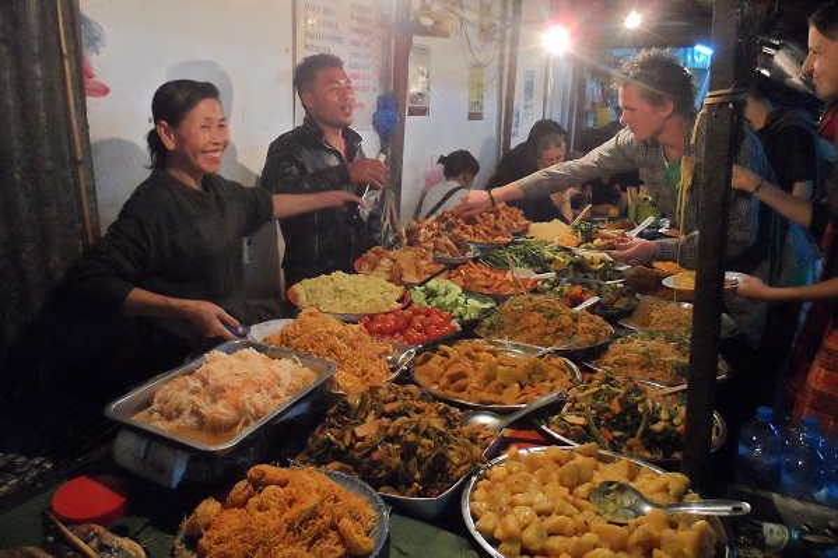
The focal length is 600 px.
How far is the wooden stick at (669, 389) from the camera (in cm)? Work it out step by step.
Opposite edges: (655, 393), (687, 387)
True size ≈ 14.0 cm
Apparent size = √((687 - 655)² + (393 - 387)²) = 33 px
Distance from the camera = focal length · true size / apparent size = 600 · 14.0 / 33 = 254.5 cm
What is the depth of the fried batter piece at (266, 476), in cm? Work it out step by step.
Opposite edges: (246, 474), (290, 476)
True size ≈ 13.6 cm
Apparent size = √((290 - 246)² + (476 - 474)²) = 44 px
Distance from the camera = focal length · true size / apparent size = 600 · 13.6 / 44 = 185.5 cm
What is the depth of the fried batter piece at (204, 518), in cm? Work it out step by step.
Opposite edges: (217, 500), (186, 536)
True size ≈ 13.7 cm
Apparent size = √((217 - 186)² + (536 - 500)²) = 48 px
Distance from the camera = focal length · true size / apparent size = 600 · 13.7 / 48 = 171.2 cm
